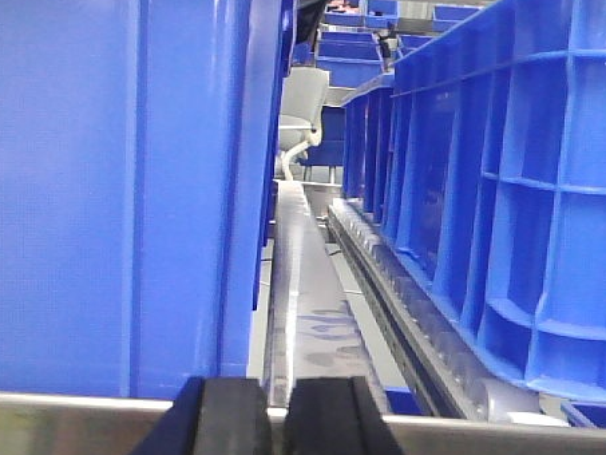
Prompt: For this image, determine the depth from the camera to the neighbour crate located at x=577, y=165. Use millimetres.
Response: 257 millimetres

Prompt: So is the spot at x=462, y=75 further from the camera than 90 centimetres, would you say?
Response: No

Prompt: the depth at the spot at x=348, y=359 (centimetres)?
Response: 30.5 centimetres

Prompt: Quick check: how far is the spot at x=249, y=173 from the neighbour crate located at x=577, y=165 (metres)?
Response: 0.126 metres

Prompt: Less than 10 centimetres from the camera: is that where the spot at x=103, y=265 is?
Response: No

